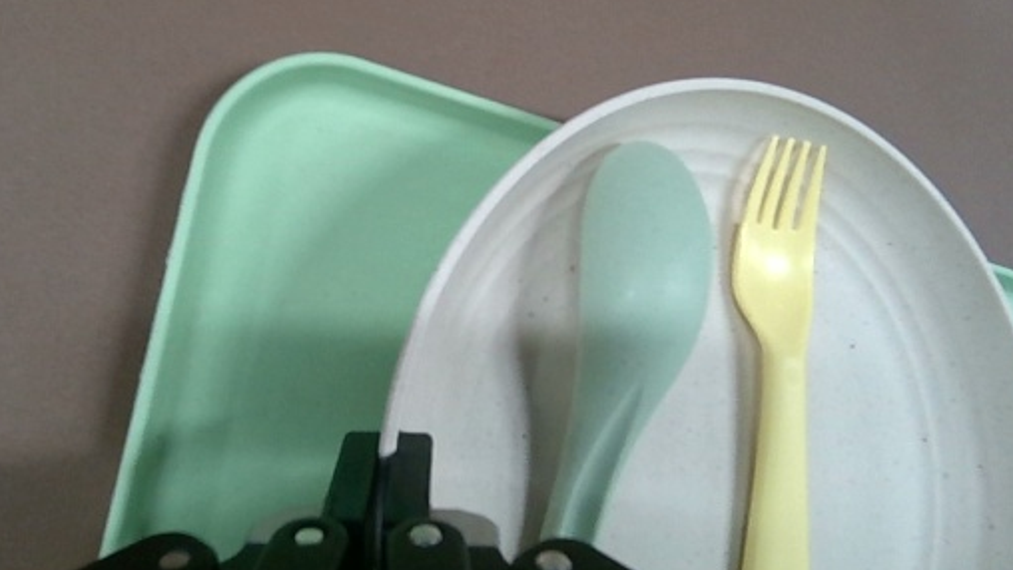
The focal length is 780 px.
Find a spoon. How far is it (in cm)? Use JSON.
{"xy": [643, 230], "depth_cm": 18.8}
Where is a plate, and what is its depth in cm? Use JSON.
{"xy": [932, 477], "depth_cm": 21.6}
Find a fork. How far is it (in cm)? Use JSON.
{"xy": [772, 268], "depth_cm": 21.2}
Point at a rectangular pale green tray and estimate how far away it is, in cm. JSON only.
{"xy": [337, 174], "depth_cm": 20.6}
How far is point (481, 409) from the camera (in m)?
0.182
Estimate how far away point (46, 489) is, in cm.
17.6
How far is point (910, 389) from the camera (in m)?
0.221
